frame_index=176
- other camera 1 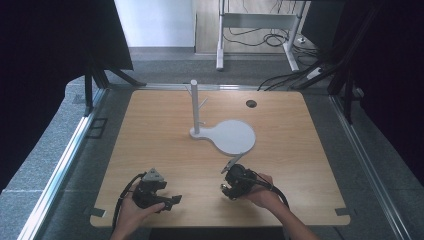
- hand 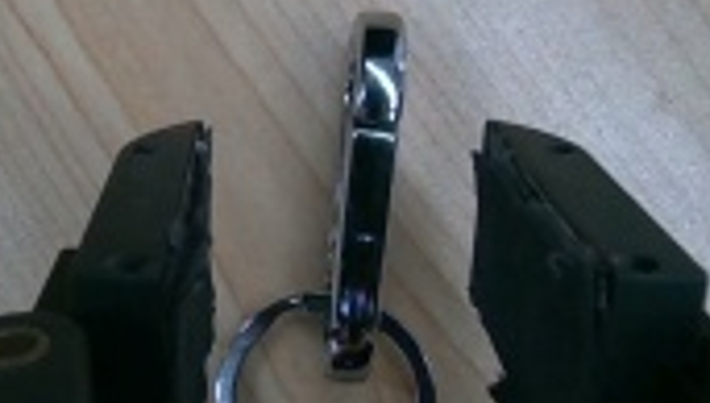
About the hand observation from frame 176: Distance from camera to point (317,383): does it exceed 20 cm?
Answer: No.
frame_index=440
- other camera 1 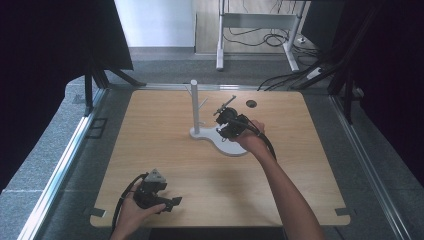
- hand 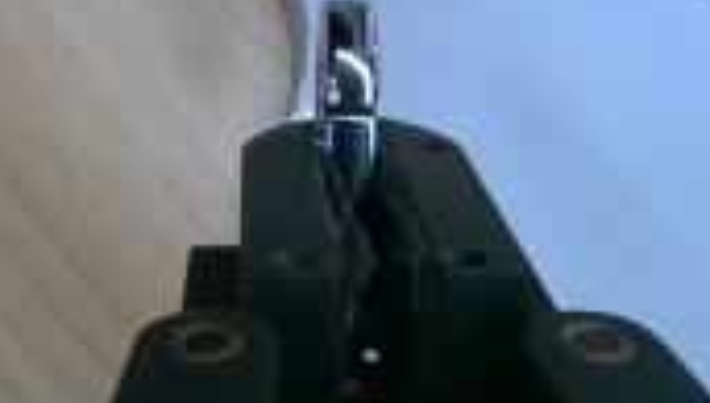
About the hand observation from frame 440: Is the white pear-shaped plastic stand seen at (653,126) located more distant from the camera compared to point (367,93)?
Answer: Yes.
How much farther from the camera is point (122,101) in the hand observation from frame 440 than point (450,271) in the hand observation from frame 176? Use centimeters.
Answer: 9.1
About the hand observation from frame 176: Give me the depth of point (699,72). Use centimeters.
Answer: 13.4
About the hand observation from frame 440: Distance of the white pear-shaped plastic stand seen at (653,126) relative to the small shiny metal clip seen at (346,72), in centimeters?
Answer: 15.3
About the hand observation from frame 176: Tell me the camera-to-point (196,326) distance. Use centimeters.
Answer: 8.5
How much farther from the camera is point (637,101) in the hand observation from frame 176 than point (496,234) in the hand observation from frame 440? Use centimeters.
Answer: 4.7
